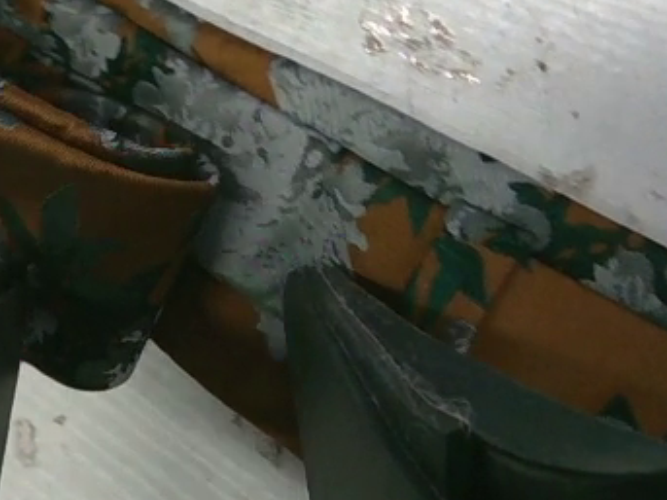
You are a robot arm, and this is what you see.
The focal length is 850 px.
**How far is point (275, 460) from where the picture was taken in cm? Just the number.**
17.2

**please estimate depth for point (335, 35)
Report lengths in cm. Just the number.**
15.4

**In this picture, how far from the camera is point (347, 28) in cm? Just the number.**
15.3

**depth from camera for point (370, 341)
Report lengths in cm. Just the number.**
10.5

